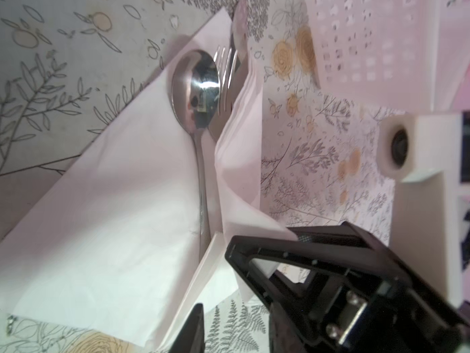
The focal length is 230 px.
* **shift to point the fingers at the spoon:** left: 2.6 centimeters / up: 7.9 centimeters
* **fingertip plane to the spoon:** 9.8 centimeters
